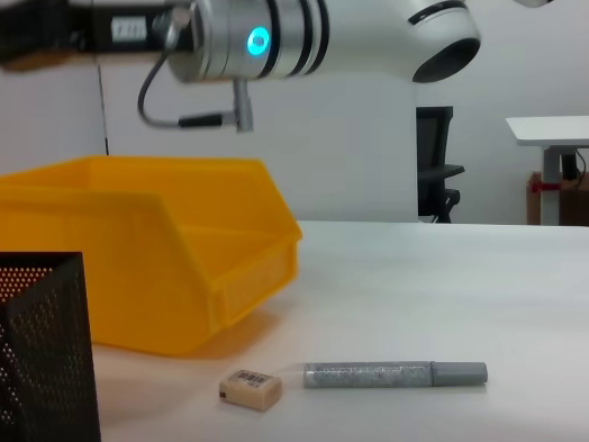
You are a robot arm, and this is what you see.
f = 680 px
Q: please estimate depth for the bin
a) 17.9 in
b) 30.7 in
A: a
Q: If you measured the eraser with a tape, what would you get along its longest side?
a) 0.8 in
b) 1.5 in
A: b
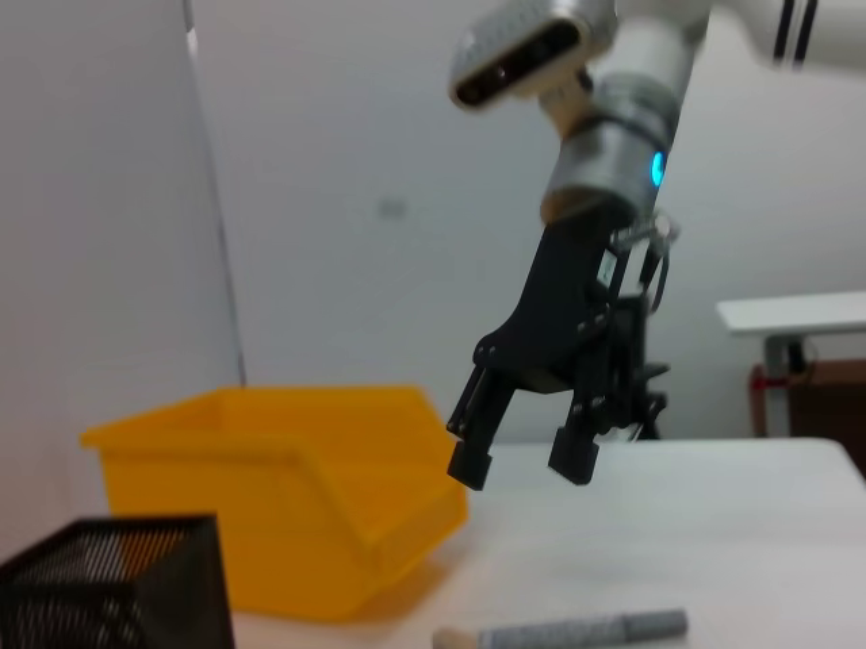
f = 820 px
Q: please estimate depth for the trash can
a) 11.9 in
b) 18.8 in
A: b
